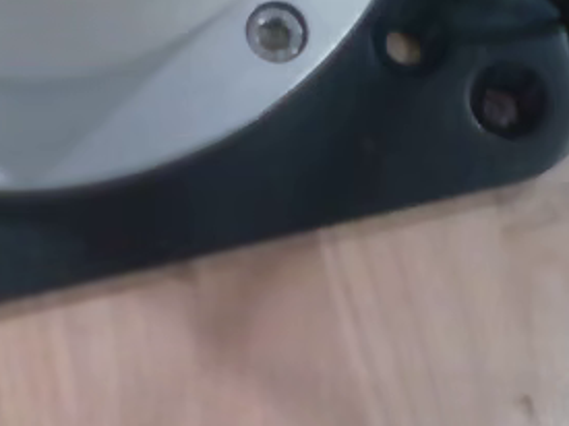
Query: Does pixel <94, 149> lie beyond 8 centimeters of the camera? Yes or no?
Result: Yes
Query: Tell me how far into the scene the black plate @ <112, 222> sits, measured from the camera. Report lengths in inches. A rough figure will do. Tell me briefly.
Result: Relative to the camera, the black plate @ <112, 222> sits at a depth of 7 inches.
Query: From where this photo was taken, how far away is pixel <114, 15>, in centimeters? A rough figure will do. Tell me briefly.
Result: The camera sees pixel <114, 15> at a depth of 15 centimeters.
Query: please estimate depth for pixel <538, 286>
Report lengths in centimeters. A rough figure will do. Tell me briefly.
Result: From the viewpoint of this photo, pixel <538, 286> is 19 centimeters away.
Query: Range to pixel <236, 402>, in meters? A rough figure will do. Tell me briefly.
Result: Seen from the camera, pixel <236, 402> lies at a depth of 0.18 meters.
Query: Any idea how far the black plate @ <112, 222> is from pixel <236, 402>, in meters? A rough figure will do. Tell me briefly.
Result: The black plate @ <112, 222> and pixel <236, 402> are 0.03 meters apart.
